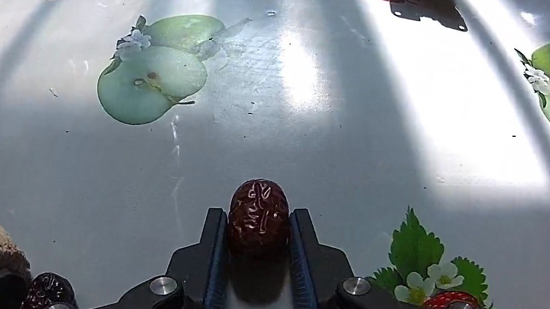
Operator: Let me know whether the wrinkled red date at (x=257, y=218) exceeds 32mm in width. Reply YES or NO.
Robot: NO.
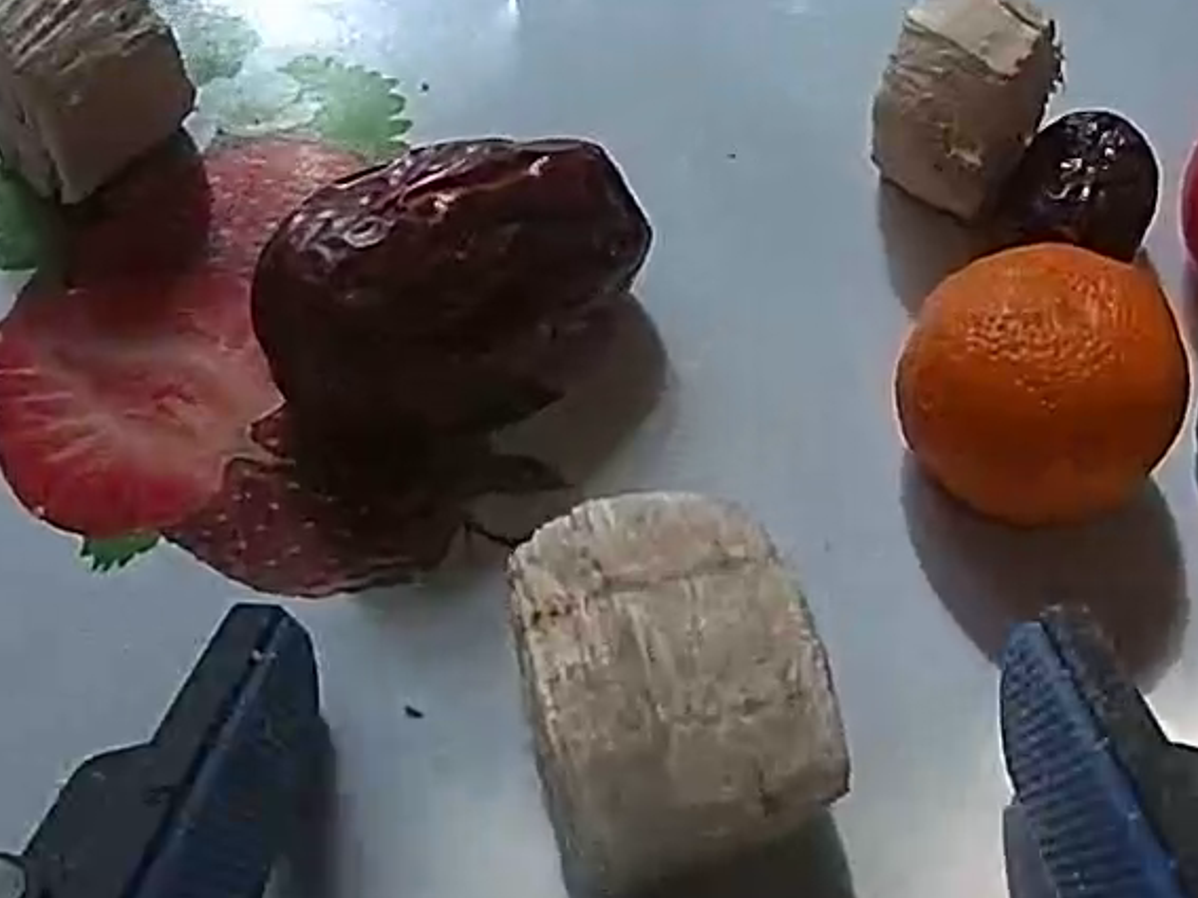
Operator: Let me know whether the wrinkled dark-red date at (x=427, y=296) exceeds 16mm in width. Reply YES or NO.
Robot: YES.
